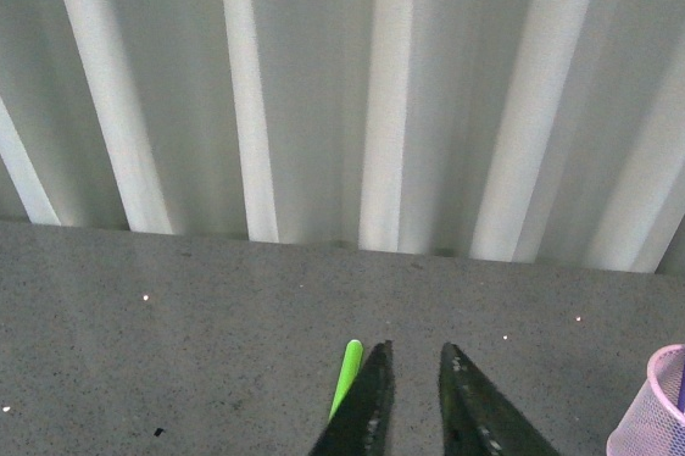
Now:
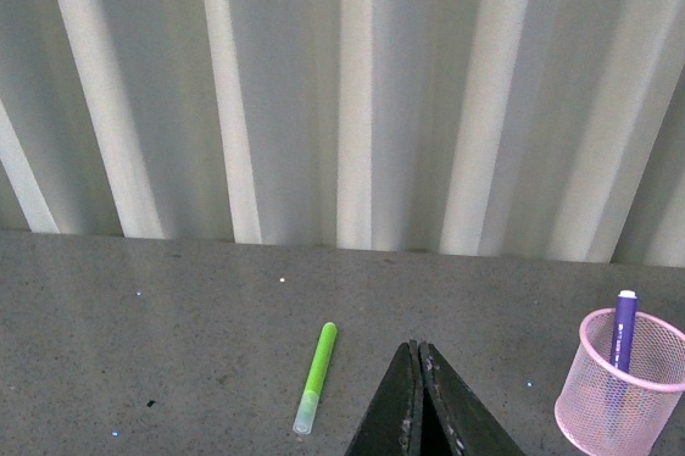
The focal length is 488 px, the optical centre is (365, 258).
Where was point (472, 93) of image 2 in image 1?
[519, 85]
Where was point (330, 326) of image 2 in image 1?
[356, 343]
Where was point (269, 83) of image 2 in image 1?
[292, 68]
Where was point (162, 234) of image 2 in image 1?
[171, 229]
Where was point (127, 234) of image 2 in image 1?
[133, 228]
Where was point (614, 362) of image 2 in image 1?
[684, 408]
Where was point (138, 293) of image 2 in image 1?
[145, 297]
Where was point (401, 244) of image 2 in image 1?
[429, 246]
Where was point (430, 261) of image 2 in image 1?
[462, 267]
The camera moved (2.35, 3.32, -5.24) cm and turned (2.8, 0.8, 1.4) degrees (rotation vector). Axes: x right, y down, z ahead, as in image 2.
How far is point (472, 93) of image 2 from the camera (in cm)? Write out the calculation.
In image 1: (519, 85)
Lens distortion: small
Without the rotation = (519, 85) rotated by (-2.8, -0.8, -1.4) degrees = (505, 109)
Parallax in x = 505 - 472 = 33 px
Pixels from centre = 505 - 365 = 140 px
Depth = (focal length × move right - pixels from centre × move ahead) / parallax = (488 × 2.35 - 140 × (-5.24)) / 33 = (1146.8 - (-733.6)) / 33 = 1880.4 / 33 = 57.0 cm
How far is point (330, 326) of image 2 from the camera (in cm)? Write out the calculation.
In image 1: (356, 343)
Lens distortion: small
Without the rotation = (356, 343) rotated by (-2.8, -0.8, -1.4) degrees = (351, 368)
Parallax in y = 368 - 326 = 42 px
Pixels from centre = 368 - 258 = 110 px
Depth = (focal length × move down - pixels from centre × move ahead) / parallax = (488 × 3.32 - 110 × (-5.24)) / 42 = (1620.16 - (-576.4)) / 42 = 2196.56 / 42 = 52.3 cm
